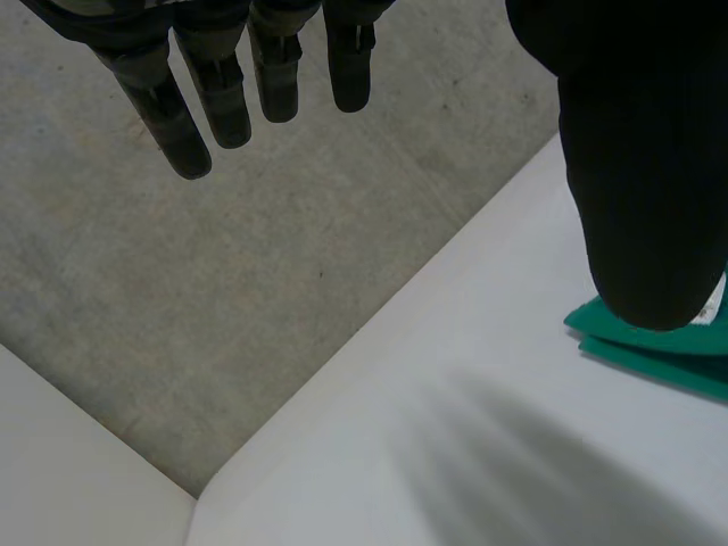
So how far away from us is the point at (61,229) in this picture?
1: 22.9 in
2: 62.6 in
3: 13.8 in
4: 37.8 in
1
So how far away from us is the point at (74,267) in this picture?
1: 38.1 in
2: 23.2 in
2
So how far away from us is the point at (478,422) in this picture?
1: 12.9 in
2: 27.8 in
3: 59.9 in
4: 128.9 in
1
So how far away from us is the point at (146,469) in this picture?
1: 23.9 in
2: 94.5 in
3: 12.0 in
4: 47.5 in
1
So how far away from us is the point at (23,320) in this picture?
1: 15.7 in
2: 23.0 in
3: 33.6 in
2
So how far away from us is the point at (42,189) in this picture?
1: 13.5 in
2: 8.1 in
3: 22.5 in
3
